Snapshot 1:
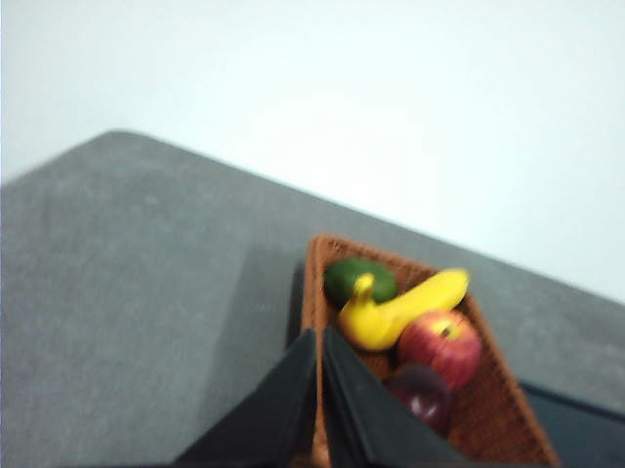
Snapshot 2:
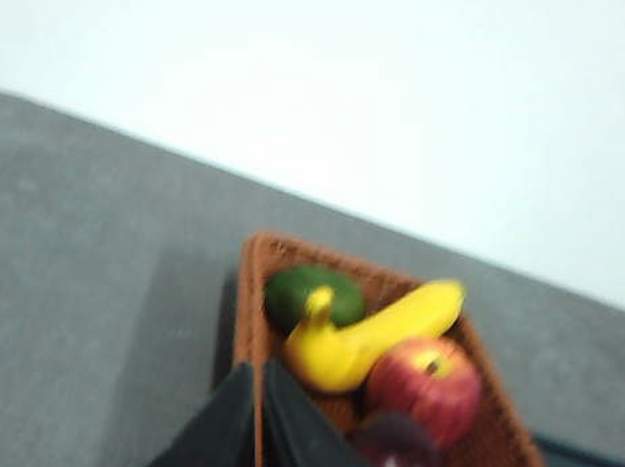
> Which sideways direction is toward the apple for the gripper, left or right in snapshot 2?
right
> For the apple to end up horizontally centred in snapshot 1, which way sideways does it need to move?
left
